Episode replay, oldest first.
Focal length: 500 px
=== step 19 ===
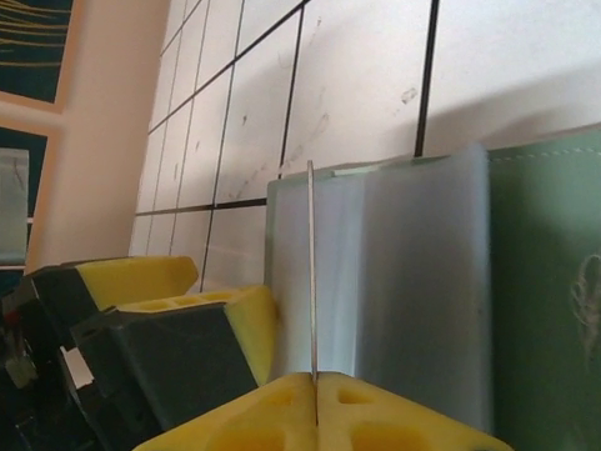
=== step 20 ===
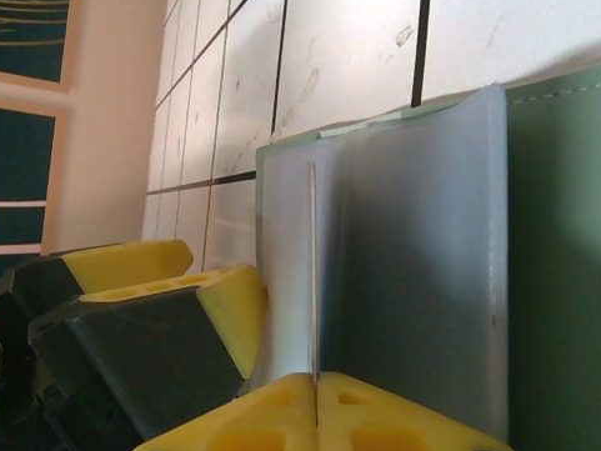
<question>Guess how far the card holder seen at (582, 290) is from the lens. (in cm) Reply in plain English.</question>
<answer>Roughly 7.3 centimeters.</answer>
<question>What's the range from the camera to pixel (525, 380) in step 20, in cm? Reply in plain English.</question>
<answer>About 8.1 centimeters.</answer>
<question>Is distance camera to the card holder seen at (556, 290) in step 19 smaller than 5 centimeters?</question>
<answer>no</answer>
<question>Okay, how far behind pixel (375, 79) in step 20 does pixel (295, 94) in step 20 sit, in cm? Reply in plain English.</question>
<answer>5.4 centimeters, approximately.</answer>
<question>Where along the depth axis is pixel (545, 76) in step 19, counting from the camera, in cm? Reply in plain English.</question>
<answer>The camera is 11.3 centimeters from pixel (545, 76) in step 19.</answer>
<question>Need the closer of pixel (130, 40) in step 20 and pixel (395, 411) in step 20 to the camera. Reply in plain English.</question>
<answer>That's pixel (395, 411) in step 20.</answer>
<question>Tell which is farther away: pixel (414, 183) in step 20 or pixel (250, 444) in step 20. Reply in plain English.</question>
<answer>My answer is pixel (414, 183) in step 20.</answer>
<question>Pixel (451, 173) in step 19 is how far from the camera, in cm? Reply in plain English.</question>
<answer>Maybe 11.9 centimeters.</answer>
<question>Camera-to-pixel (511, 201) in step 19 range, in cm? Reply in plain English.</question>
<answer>I'd say 11.2 centimeters.</answer>
